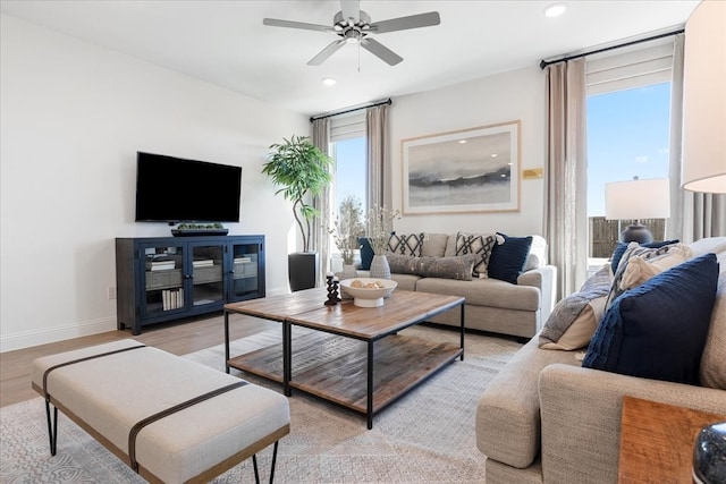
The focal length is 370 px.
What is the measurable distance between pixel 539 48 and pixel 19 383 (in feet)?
16.4

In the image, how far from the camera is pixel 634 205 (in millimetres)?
2926

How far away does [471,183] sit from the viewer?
4.44 meters

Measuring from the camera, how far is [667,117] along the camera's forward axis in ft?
11.2

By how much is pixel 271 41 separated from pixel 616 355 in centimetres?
362

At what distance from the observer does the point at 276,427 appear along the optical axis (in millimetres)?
1218

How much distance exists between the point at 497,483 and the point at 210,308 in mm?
3639

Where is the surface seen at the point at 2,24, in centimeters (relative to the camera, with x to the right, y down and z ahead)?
(-290, -175, 295)

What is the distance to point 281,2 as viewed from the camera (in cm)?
285

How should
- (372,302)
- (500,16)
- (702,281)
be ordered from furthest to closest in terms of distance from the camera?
(500,16), (372,302), (702,281)

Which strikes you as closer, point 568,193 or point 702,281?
point 702,281

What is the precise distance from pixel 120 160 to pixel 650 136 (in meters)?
5.19

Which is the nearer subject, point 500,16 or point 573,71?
point 500,16

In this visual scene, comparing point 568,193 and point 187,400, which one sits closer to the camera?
point 187,400

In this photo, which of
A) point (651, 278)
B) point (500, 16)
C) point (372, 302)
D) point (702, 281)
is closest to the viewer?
point (702, 281)

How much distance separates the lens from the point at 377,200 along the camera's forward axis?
511cm

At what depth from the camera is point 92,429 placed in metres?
1.26

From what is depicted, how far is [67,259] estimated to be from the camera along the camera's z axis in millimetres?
3322

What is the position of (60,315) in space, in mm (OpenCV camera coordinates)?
(-2718, 663, 3293)

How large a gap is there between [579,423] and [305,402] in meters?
1.49

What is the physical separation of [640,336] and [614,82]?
3.73 meters

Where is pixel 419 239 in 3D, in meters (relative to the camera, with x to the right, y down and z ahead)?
(0.63, -0.03, 4.13)

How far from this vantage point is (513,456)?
105cm
